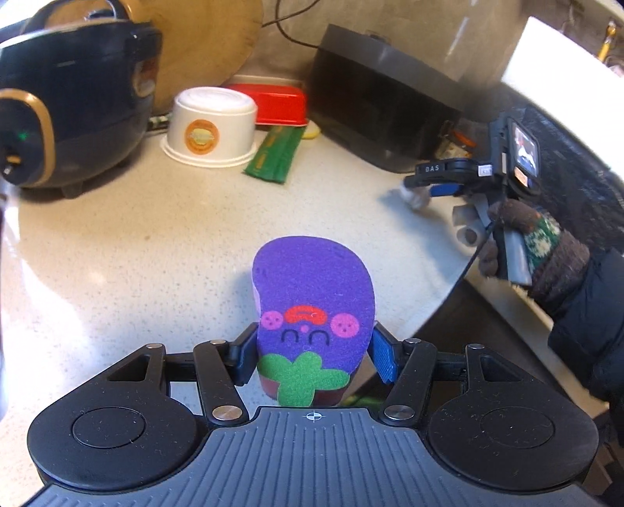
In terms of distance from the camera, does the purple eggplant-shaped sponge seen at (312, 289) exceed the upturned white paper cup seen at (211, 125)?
no
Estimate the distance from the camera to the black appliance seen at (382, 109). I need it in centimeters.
The depth of the black appliance seen at (382, 109) is 47.6 cm.
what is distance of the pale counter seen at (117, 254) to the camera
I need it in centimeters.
Looking through the camera, the pale counter seen at (117, 254) is about 22.8 cm away.
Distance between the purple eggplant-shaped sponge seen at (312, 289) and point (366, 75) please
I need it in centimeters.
Straight-line distance, the purple eggplant-shaped sponge seen at (312, 289) to point (366, 75): 48.2 cm.
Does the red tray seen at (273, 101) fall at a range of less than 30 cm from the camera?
no
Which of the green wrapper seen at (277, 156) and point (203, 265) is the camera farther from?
Of the green wrapper seen at (277, 156) and point (203, 265), the more remote from the camera is the green wrapper seen at (277, 156).
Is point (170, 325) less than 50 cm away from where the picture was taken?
yes
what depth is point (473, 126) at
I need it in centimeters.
Point (473, 126) sits 65.9 cm from the camera.
